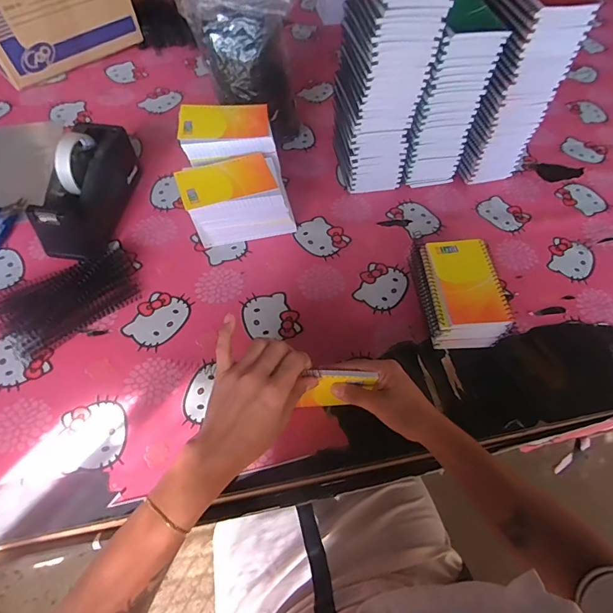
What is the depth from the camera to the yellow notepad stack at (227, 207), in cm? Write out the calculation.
Edges: (186, 211), (285, 188)
Actual size across the view: about 15.2 cm
Apparent size = sqrt((285 - 186)^2 + (211 - 188)^2) = 102 px
Focal length: about 410 px
Distance = focal length * actual size / apparent size = 410 * 15.2 / 102 = 61.1 cm
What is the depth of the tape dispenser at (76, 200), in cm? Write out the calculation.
Edges: (116, 125), (52, 257)
Actual size across the view: about 21.5 cm
Apparent size = sqrt((116 - 52)^2 + (257 - 125)^2) = 147 px
Distance = focal length * actual size / apparent size = 410 * 21.5 / 147 = 60.0 cm
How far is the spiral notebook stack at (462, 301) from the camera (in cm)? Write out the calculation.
Edges: (446, 241), (477, 347)
Actual size across the view: about 15.0 cm
Apparent size = sqrt((477 - 446)^2 + (347 - 241)^2) = 110 px
Distance = focal length * actual size / apparent size = 410 * 15.0 / 110 = 55.9 cm
